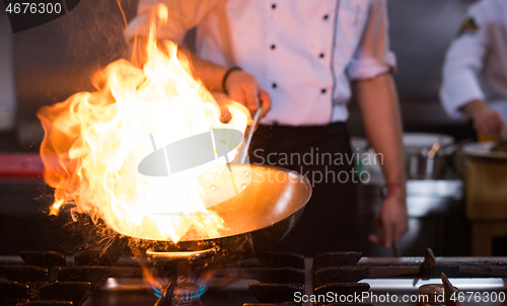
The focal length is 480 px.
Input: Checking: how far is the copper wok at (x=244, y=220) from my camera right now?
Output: 88.3 cm from the camera.
